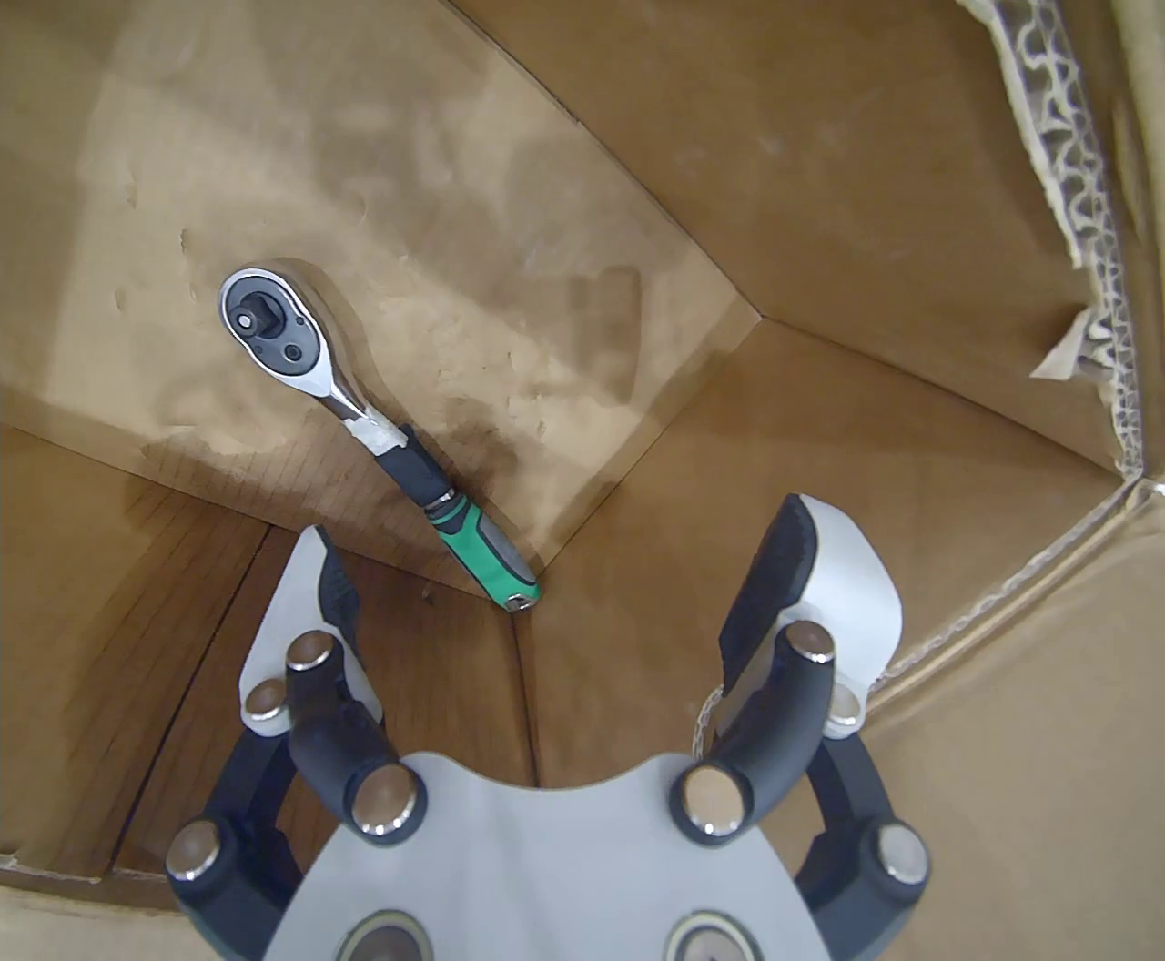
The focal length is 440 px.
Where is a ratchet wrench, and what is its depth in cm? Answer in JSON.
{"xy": [280, 321], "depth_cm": 15.1}
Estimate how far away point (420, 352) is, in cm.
18.8
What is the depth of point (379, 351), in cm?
18.4
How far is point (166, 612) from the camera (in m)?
0.164
